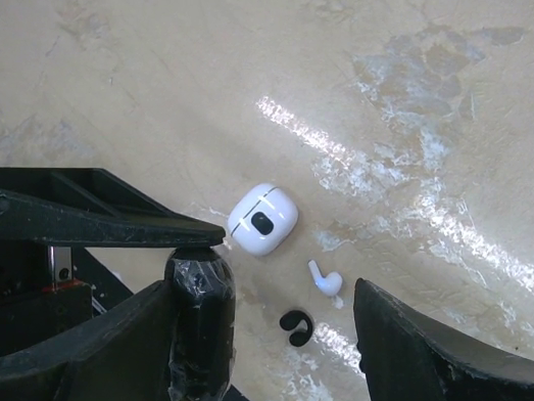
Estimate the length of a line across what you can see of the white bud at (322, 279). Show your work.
Actual size ≈ 2.5 cm
Endpoints: (310, 273), (340, 288)
Size in pixels = sqrt((340 - 310)^2 + (288 - 273)^2) = 34 px
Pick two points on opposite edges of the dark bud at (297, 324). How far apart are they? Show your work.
Actual size ≈ 2.6 cm
Endpoints: (289, 310), (307, 340)
Size in pixels = sqrt((307 - 289)^2 + (340 - 310)^2) = 35 px
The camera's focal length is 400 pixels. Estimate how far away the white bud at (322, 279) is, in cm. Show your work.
Depth = focal length * actual size / size in pixels = 400 * 2.5 / 34 = 29.4 cm
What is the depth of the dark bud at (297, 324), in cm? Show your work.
Depth = focal length * actual size / size in pixels = 400 * 2.6 / 35 = 29.7 cm
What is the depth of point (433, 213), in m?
0.286
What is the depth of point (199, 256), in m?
0.152
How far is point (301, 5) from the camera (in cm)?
32.7
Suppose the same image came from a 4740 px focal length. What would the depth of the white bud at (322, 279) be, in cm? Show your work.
Depth = focal length * actual size / size in pixels = 4740 * 2.5 / 34 = 348.5 cm
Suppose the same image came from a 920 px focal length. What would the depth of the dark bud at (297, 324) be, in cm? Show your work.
Depth = focal length * actual size / size in pixels = 920 * 2.6 / 35 = 68.3 cm
